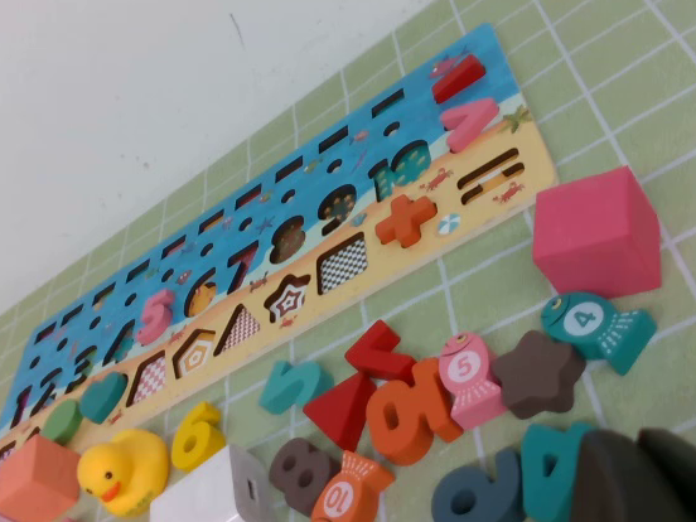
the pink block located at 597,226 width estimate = 5.5 cm
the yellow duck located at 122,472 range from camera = 41.7 cm
